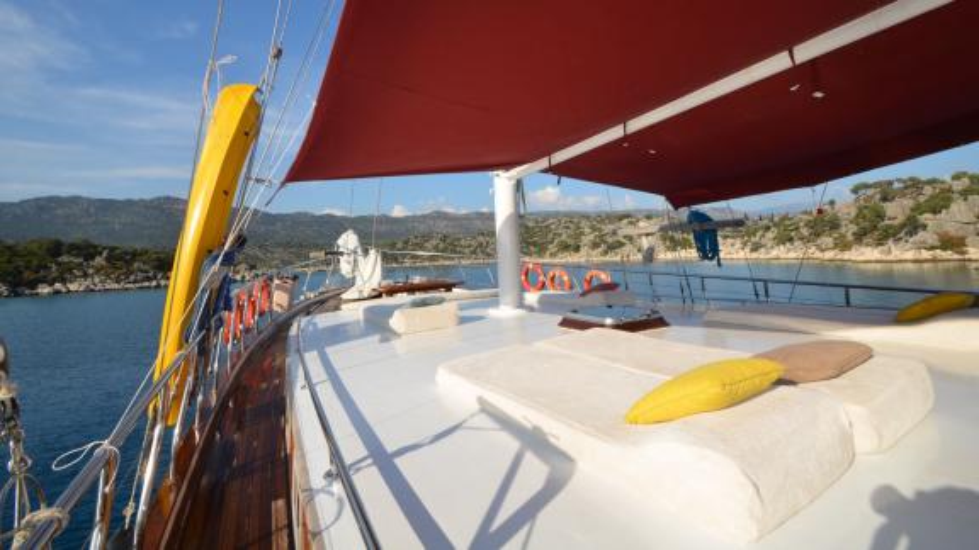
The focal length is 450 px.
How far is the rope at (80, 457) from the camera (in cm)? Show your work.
Edges: (49, 465), (119, 448)
Physical size ≈ 23.3 cm
Apparent size = √((119 − 49)² + (465 − 448)²) = 72 px
Distance = focal length × physical size ÷ apparent size = 450 × 23.3 ÷ 72 = 145.6 cm
